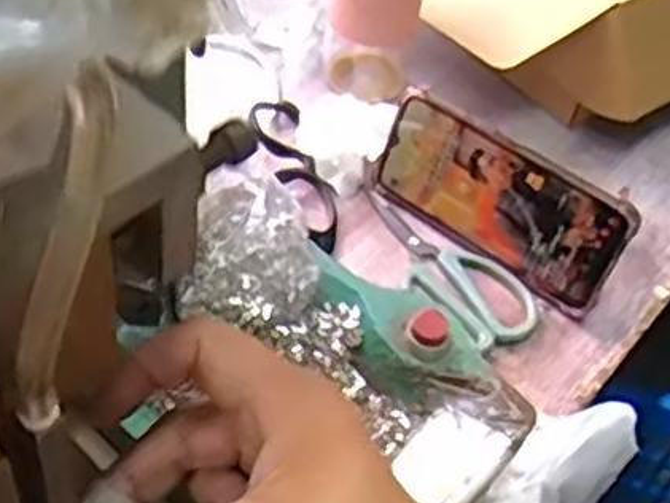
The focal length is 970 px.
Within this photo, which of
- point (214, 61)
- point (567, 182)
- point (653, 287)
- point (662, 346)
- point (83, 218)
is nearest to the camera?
point (83, 218)

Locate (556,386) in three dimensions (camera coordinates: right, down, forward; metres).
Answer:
(0.131, 0.079, 0.584)

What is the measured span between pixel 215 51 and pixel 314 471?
548 millimetres

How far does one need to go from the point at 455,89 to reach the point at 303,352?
1.092 feet

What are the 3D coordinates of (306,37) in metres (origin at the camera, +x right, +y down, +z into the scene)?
(-0.023, -0.174, 0.778)

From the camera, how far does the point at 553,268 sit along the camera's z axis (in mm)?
616

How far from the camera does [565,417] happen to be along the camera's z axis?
1.856 ft

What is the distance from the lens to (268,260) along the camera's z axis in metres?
0.504

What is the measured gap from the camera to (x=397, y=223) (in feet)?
2.142

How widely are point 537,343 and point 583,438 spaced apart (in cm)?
6.7

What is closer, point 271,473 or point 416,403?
point 271,473

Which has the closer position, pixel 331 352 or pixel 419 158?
pixel 331 352

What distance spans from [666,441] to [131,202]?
36.61 inches

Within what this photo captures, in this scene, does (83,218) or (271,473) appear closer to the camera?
(83,218)

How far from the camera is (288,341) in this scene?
494mm

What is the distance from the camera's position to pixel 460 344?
501mm

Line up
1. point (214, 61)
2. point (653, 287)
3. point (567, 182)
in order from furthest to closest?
point (214, 61) → point (653, 287) → point (567, 182)

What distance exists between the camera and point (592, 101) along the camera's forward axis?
0.701 metres

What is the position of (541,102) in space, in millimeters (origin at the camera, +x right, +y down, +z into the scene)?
(161, -116, 758)

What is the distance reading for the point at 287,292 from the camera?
0.500 metres

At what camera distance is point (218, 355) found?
0.278 m

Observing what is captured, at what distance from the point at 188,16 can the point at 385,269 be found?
19.37 inches

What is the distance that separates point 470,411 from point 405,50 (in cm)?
35.0
